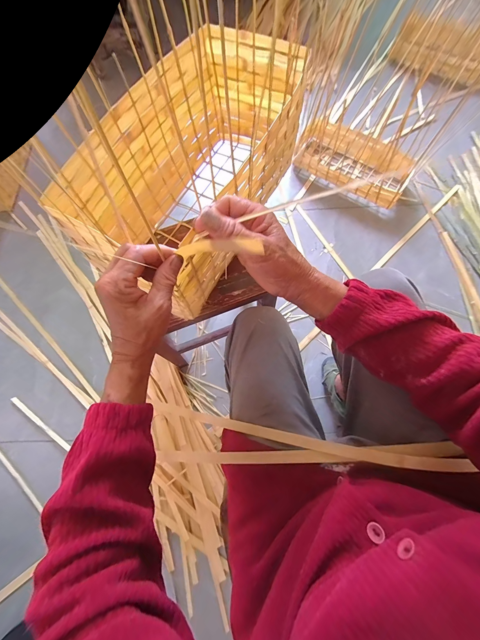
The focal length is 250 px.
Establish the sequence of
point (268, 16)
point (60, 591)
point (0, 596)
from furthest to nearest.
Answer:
point (268, 16)
point (0, 596)
point (60, 591)

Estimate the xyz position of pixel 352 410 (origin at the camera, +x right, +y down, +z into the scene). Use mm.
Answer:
(165, 133, 359)

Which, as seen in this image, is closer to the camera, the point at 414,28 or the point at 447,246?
the point at 447,246

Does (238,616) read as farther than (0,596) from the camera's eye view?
No

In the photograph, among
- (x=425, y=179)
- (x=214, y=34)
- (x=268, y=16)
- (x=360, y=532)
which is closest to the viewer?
(x=360, y=532)

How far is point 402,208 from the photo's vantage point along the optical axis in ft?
2.97

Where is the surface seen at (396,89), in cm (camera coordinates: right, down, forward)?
(68.4, -100.3, 109.8)

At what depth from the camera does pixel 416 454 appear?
276mm

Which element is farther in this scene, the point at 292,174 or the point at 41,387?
the point at 292,174

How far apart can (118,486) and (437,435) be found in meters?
0.35

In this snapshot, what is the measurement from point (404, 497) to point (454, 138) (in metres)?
1.33

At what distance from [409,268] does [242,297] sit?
73.5cm

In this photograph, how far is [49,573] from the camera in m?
0.19

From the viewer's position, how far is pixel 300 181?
1.02m

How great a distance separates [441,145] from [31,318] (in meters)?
1.67

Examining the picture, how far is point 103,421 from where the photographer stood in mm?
231

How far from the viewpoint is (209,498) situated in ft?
2.21

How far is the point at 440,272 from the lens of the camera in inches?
34.01

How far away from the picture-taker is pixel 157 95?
0.41 meters

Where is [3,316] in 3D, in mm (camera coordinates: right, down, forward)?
(-833, -11, 876)

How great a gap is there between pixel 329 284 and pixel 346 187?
880 mm

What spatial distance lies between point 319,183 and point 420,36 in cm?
79.9

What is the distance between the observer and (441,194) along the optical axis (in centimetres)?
98.1
